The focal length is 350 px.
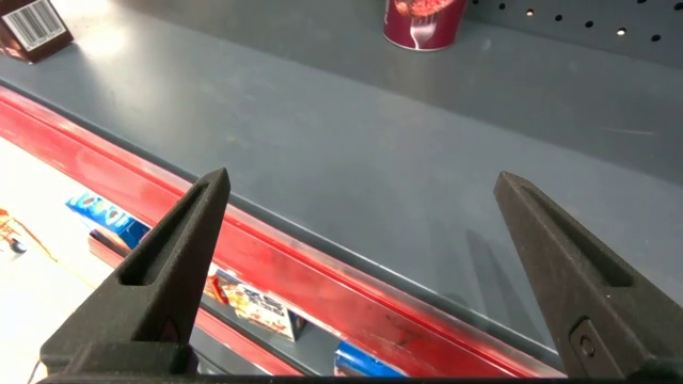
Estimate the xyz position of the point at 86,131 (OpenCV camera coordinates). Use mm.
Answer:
(-166, -39, 227)

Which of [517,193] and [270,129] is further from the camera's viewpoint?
[270,129]

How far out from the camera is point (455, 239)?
17.7cm

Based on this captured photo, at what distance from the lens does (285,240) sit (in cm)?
17.9

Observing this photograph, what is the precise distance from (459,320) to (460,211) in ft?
0.19

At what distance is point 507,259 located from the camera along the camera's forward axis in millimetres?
170

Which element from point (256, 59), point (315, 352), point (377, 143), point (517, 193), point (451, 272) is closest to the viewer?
point (517, 193)

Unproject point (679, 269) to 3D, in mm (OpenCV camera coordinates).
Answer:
(164, 37, 167)

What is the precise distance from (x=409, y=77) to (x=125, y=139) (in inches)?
7.85

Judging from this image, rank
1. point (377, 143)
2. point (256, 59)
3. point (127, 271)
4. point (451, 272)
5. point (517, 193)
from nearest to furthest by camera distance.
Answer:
point (127, 271) → point (517, 193) → point (451, 272) → point (377, 143) → point (256, 59)

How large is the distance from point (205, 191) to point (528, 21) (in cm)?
33.3

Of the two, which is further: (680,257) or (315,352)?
(315,352)

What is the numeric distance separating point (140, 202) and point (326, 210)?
0.12m

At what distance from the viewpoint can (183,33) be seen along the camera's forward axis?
0.30m

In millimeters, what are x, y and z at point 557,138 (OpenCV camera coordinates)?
(139, -34, 221)

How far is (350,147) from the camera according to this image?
0.710 feet

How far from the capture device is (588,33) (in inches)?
11.73

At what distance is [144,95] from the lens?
246mm

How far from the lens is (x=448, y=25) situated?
28.3 centimetres

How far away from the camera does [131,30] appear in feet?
0.99

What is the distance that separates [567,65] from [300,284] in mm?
260

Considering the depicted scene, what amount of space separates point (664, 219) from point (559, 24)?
202 mm

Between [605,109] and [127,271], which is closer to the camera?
[127,271]
